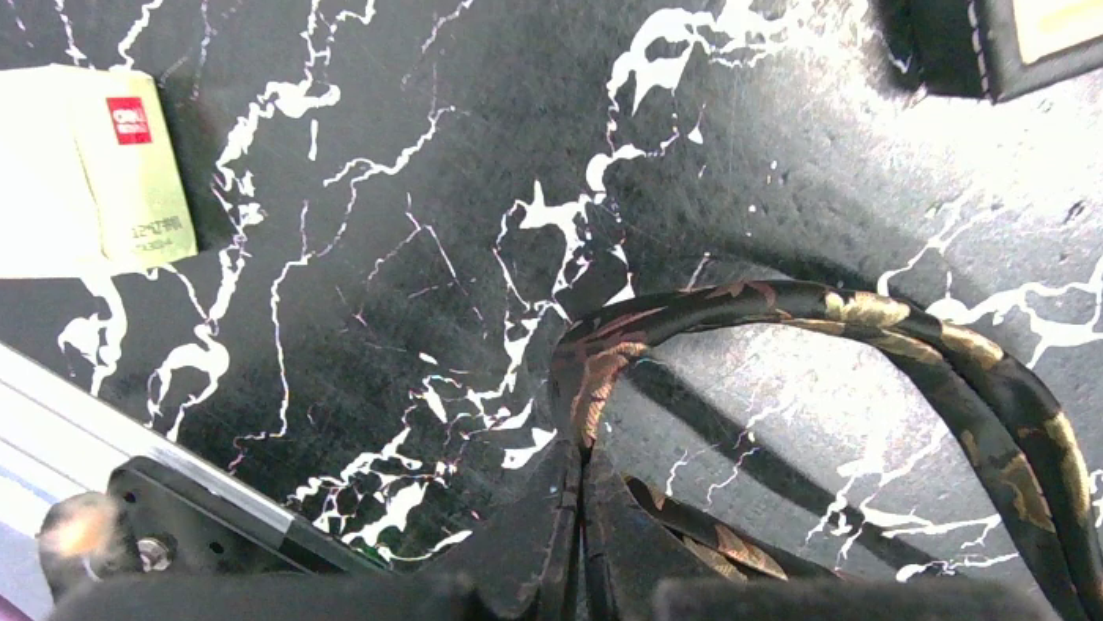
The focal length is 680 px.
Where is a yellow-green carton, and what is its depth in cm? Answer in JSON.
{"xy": [60, 172], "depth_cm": 18.2}
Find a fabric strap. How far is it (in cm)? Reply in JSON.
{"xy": [880, 320], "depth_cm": 18.4}
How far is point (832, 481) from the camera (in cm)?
21.6
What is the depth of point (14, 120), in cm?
17.8
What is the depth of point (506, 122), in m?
0.189
